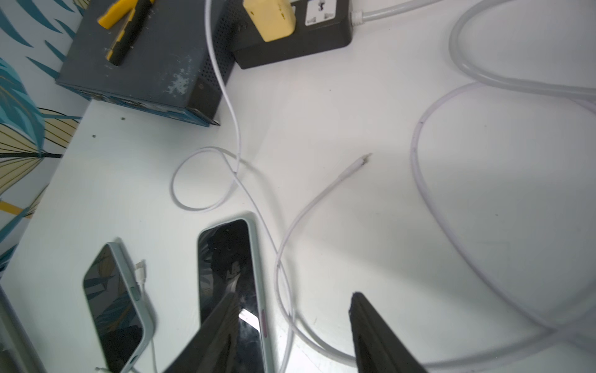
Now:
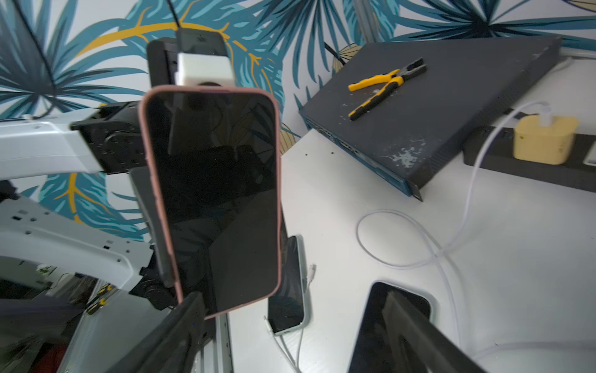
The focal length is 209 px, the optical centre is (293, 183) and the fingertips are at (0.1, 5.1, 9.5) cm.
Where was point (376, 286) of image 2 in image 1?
[201, 236]
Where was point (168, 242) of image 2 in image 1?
out of view
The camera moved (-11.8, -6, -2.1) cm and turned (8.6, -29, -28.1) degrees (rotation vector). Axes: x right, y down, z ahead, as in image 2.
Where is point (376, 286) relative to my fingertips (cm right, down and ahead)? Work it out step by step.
Match in image 1: (201, 236)
Lens distortion: small
With the camera's turn undone = (201, 236) rotated by (-8.6, 29, 28.1) degrees = (287, 240)
Disparity in x = 287 - 376 = -89 px
Pixels from centre = 287 - 293 = -6 px
Depth = (focal length · move right - pixels from centre · move ahead) / disparity = (209 · (-11.8) - (-6) · (-2.1)) / (-89) = (-2466.2 - 12.6) / (-89) = -2478.8 / (-89) = 27.9 cm
Right of the camera ≈ 11.1 cm
Down from the camera ≈ 12.7 cm
From the fingertips = (right, down, depth) - fingertips = (11.1, 12.7, 27.9) - (0.1, 5.1, 9.5) = (11.0, 7.6, 18.4) cm
Would the fingertips close on that exact spot? no
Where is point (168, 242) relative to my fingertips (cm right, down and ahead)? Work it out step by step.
Match in image 1: out of view, so can't triangulate
Estimated depth ≈ 12.4 cm
Right of the camera ≈ -7.4 cm
Down from the camera ≈ 3.3 cm
From the fingertips = (right, down, depth) - fingertips = (-7.4, 3.3, 12.4) - (0.1, 5.1, 9.5) = (-7.5, -1.8, 2.9) cm
Would the fingertips close on that exact spot? no
